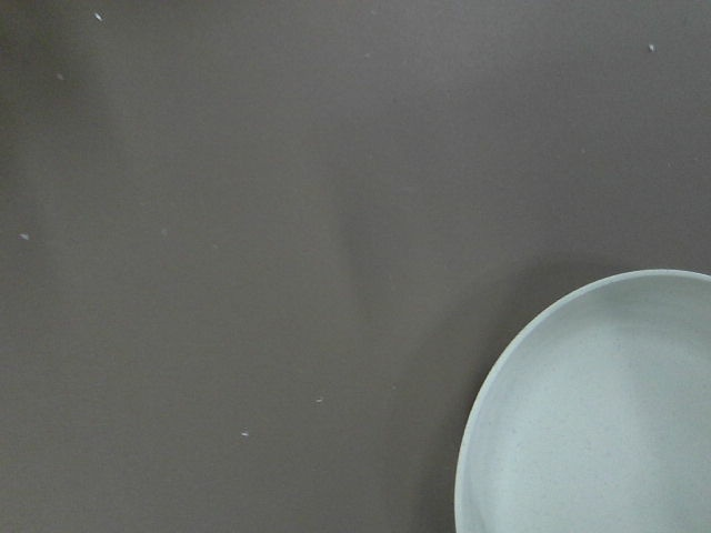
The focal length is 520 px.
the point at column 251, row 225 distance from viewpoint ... 23.9 cm
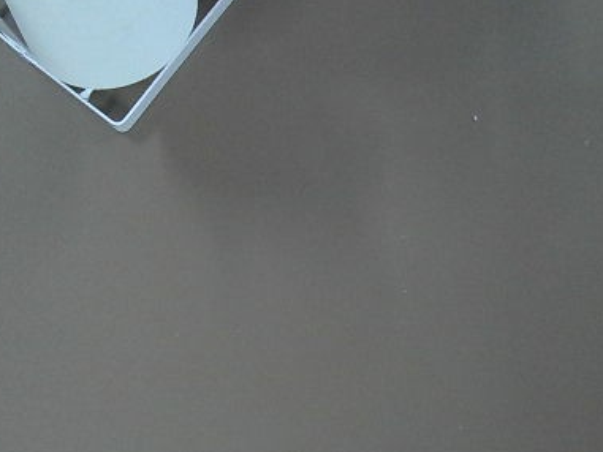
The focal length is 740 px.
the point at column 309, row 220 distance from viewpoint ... 38.8 cm
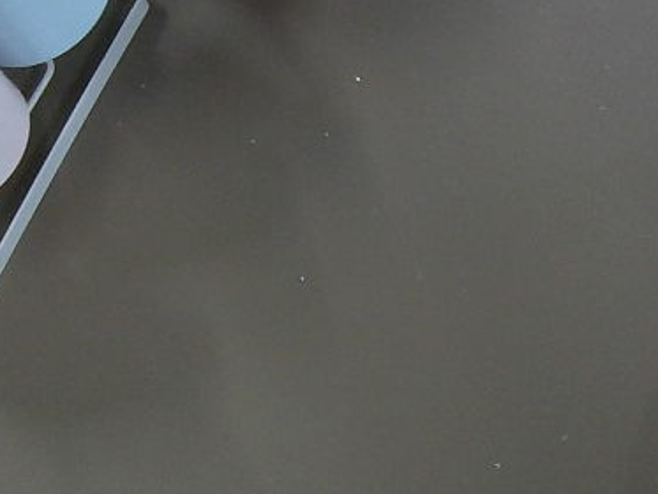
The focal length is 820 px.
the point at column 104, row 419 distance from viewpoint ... 40.9 cm
